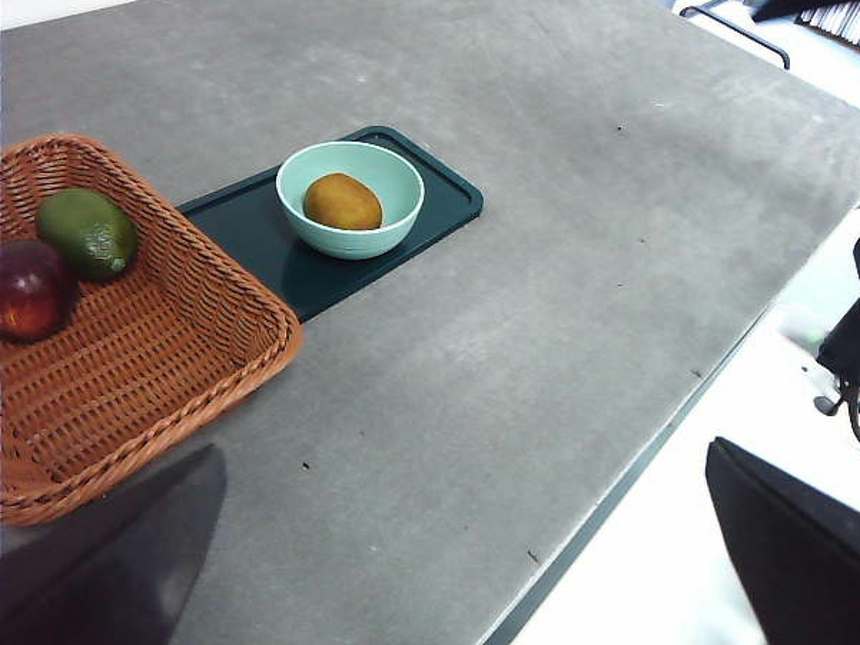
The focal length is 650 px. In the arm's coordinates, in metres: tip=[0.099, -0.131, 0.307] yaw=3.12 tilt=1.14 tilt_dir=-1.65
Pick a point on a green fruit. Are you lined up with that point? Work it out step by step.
Green fruit: pixel (90, 232)
Going straight down, the gripper lands: below the image
Offset right in the image ≈ -0.238 m
Offset up in the image ≈ 0.290 m
Image right, in the arm's axes = (cos(yaw), sin(yaw)) = (cos(3.12), sin(3.12)) = (-1.000, 0.022)
Image up, in the arm's axes = (-sin(yaw), cos(yaw)) = (-0.022, -1.000)
Move = offset right × image right + offset up × image up = -0.238 × (-1.000, 0.022) + 0.290 × (-0.022, -1.000) = (0.232, -0.295) m
Goal = tip + move = (0.099, -0.131) + (0.232, -0.295) = (0.331, -0.426) m
Distance to move = √(0.232² + (-0.295)²) = 0.375 m
Lined up (within 0.02 m)? 0.375 ≥ 0.02, so no
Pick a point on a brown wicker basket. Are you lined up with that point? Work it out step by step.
Brown wicker basket: pixel (145, 346)
Going straight down, the gripper lands: below the image
Offset right in the image ≈ -0.195 m
Offset up in the image ≈ 0.236 m
Image right, in the arm's axes = (cos(yaw), sin(yaw)) = (cos(3.12), sin(3.12)) = (-1.000, 0.022)
Image up, in the arm's axes = (-sin(yaw), cos(yaw)) = (-0.022, -1.000)
Move = offset right × image right + offset up × image up = -0.195 × (-1.000, 0.022) + 0.236 × (-0.022, -1.000) = (0.190, -0.240) m
Goal = tip + move = (0.099, -0.131) + (0.190, -0.240) = (0.289, -0.371) m
Distance to move = √(0.190² + (-0.240)²) = 0.306 m
Lined up (within 0.02 m)? 0.306 ≥ 0.02, so no
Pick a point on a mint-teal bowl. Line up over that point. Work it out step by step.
Mint-teal bowl: pixel (355, 239)
Going straight down, the gripper lands: below the image
Offset right in the image ≈ -0.061 m
Offset up in the image ≈ 0.337 m
Image right, in the arm's axes = (cos(yaw), sin(yaw)) = (cos(3.12), sin(3.12)) = (-1.000, 0.022)
Image up, in the arm's axes = (-sin(yaw), cos(yaw)) = (-0.022, -1.000)
Move = offset right × image right + offset up × image up = -0.061 × (-1.000, 0.022) + 0.337 × (-0.022, -1.000) = (0.054, -0.338) m
Goal = tip + move = (0.099, -0.131) + (0.054, -0.338) = (0.153, -0.469) m
Distance to move = √(0.054² + (-0.338)²) = 0.342 m
Lined up already (within 0.02 m)? 0.342 ≥ 0.02, so no
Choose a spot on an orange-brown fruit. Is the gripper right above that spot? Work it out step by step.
Orange-brown fruit: pixel (341, 199)
Going straight down, the gripper lands: below the image
Offset right in the image ≈ -0.077 m
Offset up in the image ≈ 0.372 m
Image right, in the arm's axes = (cos(yaw), sin(yaw)) = (cos(3.12), sin(3.12)) = (-1.000, 0.022)
Image up, in the arm's axes = (-sin(yaw), cos(yaw)) = (-0.022, -1.000)
Move = offset right × image right + offset up × image up = -0.077 × (-1.000, 0.022) + 0.372 × (-0.022, -1.000) = (0.069, -0.374) m
Goal = tip + move = (0.099, -0.131) + (0.069, -0.374) = (0.168, -0.505) m
Distance to move = √(0.069² + (-0.374)²) = 0.380 m
Lined up (within 0.02 m)? 0.380 ≥ 0.02, so no
